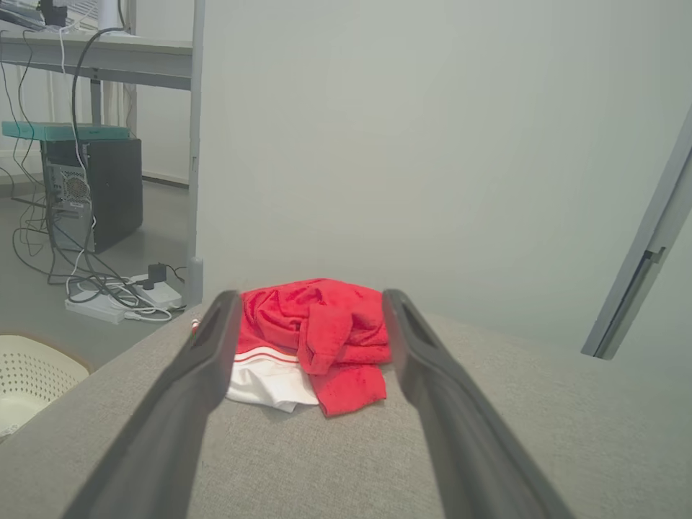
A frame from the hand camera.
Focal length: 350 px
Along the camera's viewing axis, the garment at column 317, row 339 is 0.31 m out.
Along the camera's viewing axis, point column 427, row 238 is 0.78 m out.
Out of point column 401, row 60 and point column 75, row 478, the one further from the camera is point column 401, row 60.
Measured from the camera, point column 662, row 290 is 0.72 m away.
